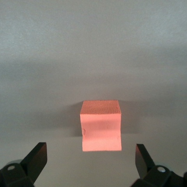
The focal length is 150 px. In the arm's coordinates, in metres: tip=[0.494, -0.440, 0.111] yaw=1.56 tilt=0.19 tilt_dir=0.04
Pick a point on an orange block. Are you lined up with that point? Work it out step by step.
Orange block: pixel (101, 124)
Spot straight below the gripper: (93, 128)
Offset right in the picture ≈ 0.012 m
Offset up in the picture ≈ 0.005 m
Picture right, in the arm's axes = (cos(yaw), sin(yaw)) = (cos(1.56), sin(1.56)) = (0.011, 1.000)
Picture up, in the arm's axes = (-sin(yaw), cos(yaw)) = (-1.000, 0.011)
Move = offset right × picture right + offset up × picture up = 0.012 × (0.011, 1.000) + 0.005 × (-1.000, 0.011) = (-0.005, 0.012) m
Target = tip + move = (0.494, -0.440) + (-0.005, 0.012) = (0.489, -0.428) m
Length of the move = √((-0.005)² + 0.012²) = 0.013 m
Lined up (within 0.02 m)? 0.013 < 0.02, so yes
